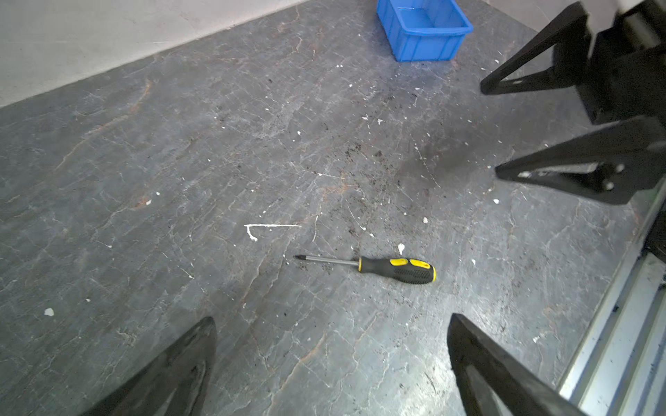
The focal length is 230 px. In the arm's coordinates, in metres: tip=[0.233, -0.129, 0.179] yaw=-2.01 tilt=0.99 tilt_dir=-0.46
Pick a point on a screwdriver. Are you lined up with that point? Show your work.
Screwdriver: at (410, 270)
Spot straight below the gripper: (325, 340)
Offset right in the image ≈ 0.093 m
Offset up in the image ≈ 0.061 m
Image right, in the arm's axes = (cos(yaw), sin(yaw)) = (cos(-2.01), sin(-2.01)) = (-0.425, -0.905)
Image up, in the arm's axes = (-sin(yaw), cos(yaw)) = (0.905, -0.425)
Move = offset right * image right + offset up * image up = 0.093 * (-0.425, -0.905) + 0.061 * (0.905, -0.425) = (0.016, -0.110) m
Goal = tip + move = (0.233, -0.129) + (0.016, -0.110) = (0.249, -0.239) m
Distance to move = sqrt(0.016^2 + (-0.110)^2) = 0.111 m
Lined up (within 0.02 m)? 0.111 >= 0.02, so no
